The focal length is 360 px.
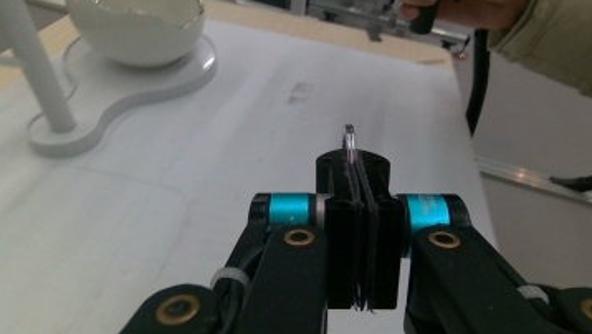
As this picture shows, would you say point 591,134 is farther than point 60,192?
Yes

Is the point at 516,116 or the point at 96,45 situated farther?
the point at 516,116

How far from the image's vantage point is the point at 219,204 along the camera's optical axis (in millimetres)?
309

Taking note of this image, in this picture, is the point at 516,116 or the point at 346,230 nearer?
the point at 346,230

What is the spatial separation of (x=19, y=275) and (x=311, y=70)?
1.203 ft

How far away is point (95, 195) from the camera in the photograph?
0.30 m

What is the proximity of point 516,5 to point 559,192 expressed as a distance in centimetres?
137.3

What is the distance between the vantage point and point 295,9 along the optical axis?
6.553 ft

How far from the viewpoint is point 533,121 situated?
66.86 inches

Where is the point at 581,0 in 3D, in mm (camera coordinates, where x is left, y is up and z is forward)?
(-261, 152, 312)

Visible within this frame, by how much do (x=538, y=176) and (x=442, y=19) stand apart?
1.38 m

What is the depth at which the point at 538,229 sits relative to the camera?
1.27 m

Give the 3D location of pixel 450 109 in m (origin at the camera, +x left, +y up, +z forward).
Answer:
(-0.197, 0.073, 0.447)

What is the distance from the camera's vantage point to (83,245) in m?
0.27

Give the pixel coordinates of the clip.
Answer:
(348, 138)

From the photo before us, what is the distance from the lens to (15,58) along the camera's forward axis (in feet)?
0.92

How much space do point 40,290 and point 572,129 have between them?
2128mm

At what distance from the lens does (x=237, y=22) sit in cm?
58.0
